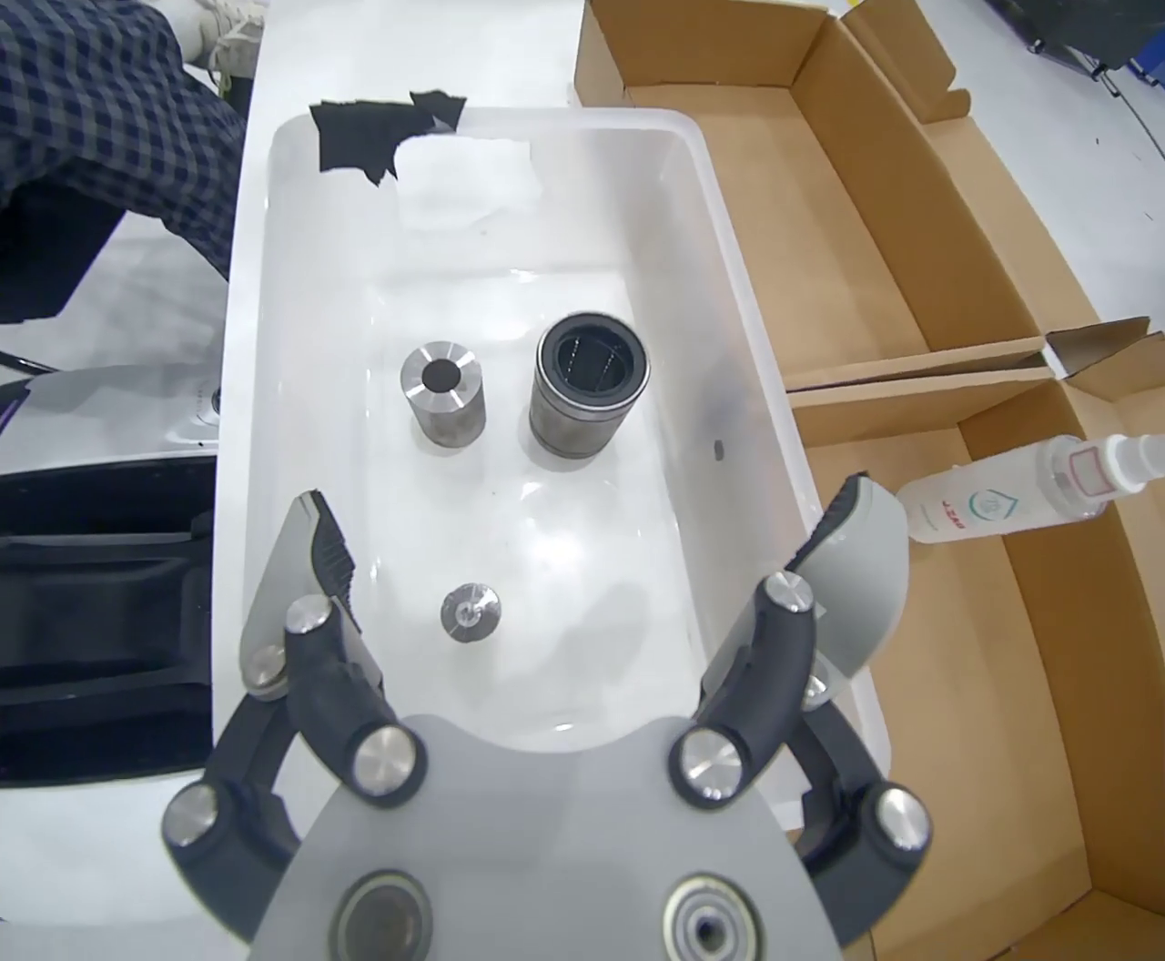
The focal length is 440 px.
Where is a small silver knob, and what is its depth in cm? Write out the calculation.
Pixel: (469, 612)
Endpoints: (443, 626), (499, 599)
Span in the image = sqrt((499 - 443)^2 + (626 - 599)^2) = 62 px
True span ≈ 2.6 cm
Distance = focal length * true span / span in the image = 440 * 2.6 / 62 = 18.5 cm
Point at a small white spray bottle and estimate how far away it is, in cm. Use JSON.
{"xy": [1018, 497], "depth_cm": 18.7}
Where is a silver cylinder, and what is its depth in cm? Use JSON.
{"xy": [445, 391], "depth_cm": 20.2}
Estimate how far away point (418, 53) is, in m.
0.346
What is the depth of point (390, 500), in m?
0.237
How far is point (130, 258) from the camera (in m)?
0.860
